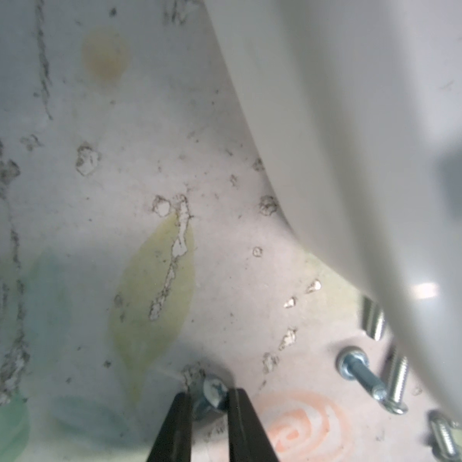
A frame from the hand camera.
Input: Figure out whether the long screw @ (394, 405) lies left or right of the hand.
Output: right
